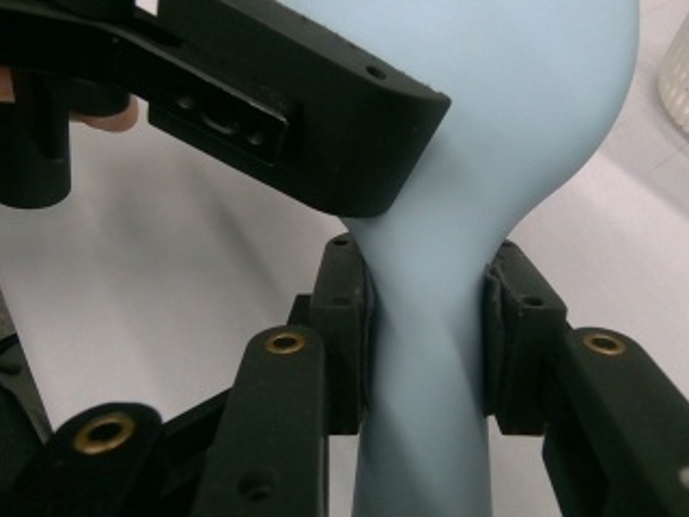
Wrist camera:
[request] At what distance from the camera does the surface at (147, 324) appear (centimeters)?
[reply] About 18.7 centimeters from the camera.
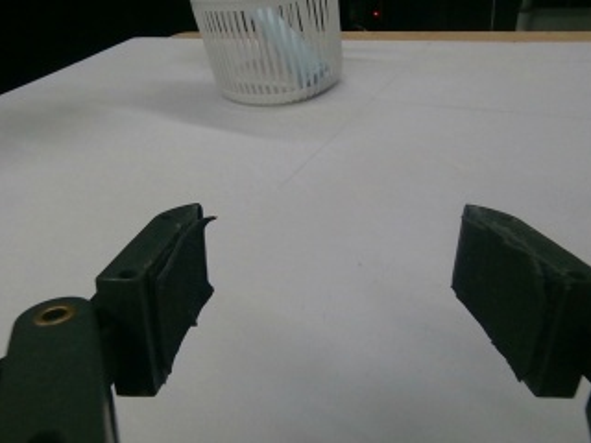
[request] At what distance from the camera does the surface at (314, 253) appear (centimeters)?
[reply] About 20.3 centimeters from the camera.
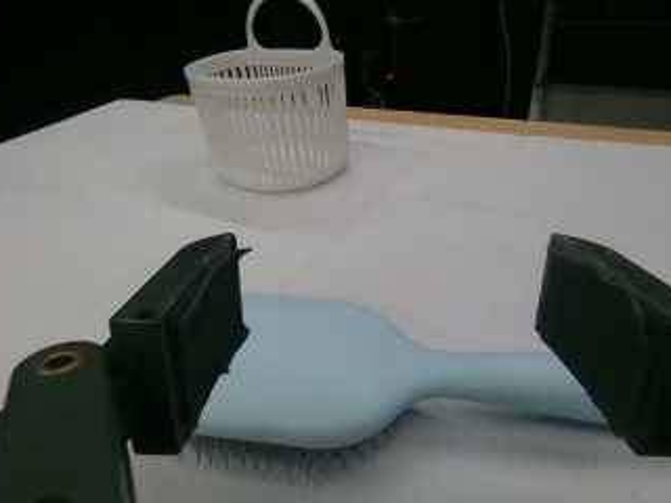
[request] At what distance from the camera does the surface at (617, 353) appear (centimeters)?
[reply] About 7.6 centimeters from the camera.
